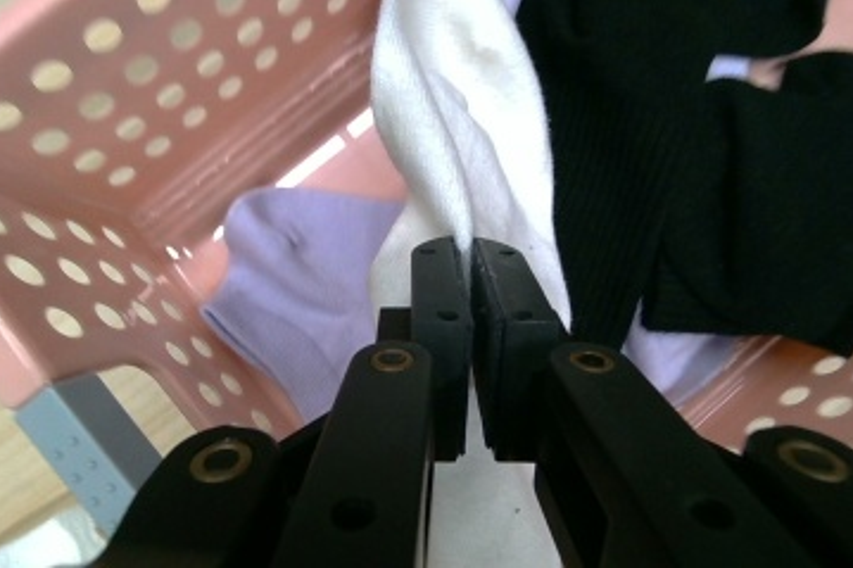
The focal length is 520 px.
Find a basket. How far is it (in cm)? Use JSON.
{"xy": [117, 110], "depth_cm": 14.1}
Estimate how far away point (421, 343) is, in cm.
8.2
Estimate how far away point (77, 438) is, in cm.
10.2
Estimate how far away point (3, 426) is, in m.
0.185
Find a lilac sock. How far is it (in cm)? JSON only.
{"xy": [288, 312], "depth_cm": 17.9}
